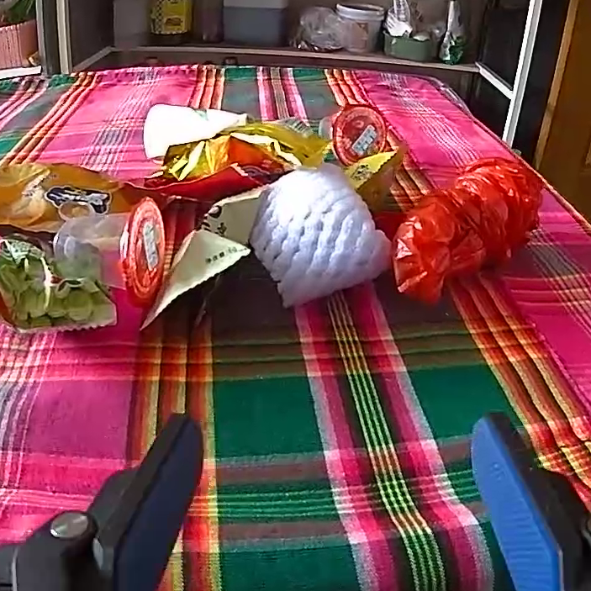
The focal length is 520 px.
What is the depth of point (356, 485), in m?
0.160
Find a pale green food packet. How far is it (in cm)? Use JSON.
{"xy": [22, 295], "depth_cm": 18.5}
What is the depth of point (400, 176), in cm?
35.4
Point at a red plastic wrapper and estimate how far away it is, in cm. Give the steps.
Pixel: (466, 227)
Endpoints: (440, 190), (490, 264)
Size in the image = sqrt((490 - 440)^2 + (264 - 190)^2) = 89 px
Physical size ≈ 4.4 cm
Depth = focal length * physical size / size in the image = 520 * 4.4 / 89 = 25.7 cm
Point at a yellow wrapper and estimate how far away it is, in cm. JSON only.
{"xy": [36, 197], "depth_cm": 24.1}
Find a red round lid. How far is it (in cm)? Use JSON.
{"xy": [143, 238], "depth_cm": 20.5}
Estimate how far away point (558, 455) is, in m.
0.172
